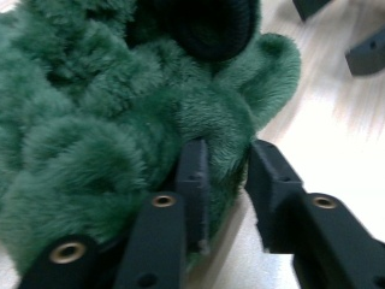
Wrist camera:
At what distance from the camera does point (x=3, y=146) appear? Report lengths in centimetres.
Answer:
8.3 centimetres
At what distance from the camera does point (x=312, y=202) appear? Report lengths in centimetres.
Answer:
6.6 centimetres
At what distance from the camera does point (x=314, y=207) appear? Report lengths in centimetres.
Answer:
6.5 centimetres
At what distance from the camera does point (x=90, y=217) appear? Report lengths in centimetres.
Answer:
7.5 centimetres
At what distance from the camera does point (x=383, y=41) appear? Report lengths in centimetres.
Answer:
12.8 centimetres
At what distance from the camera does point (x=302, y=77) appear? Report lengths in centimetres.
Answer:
15.5 centimetres
